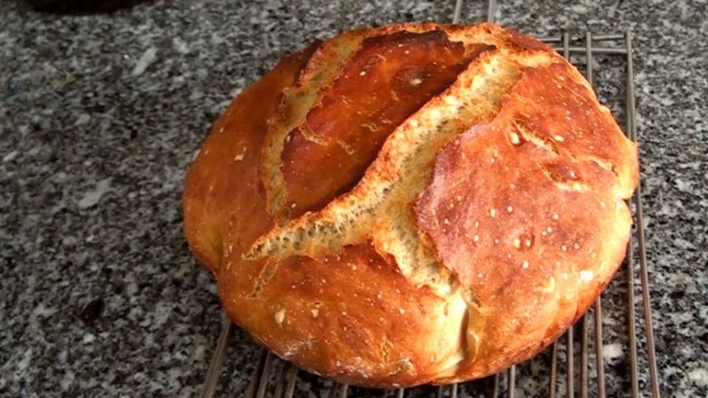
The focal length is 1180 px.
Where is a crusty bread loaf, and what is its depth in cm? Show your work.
Location: (413, 204)
Opposite edges: (187, 230), (634, 173)
Size in pixels = √((634 - 187)² + (230 - 173)²) = 451 px
Actual size ≈ 22.5 cm
Distance from the camera = focal length · actual size / size in pixels = 1180 · 22.5 / 451 = 58.9 cm
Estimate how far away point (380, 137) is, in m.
0.60
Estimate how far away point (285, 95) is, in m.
0.65
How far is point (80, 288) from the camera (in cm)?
71.1
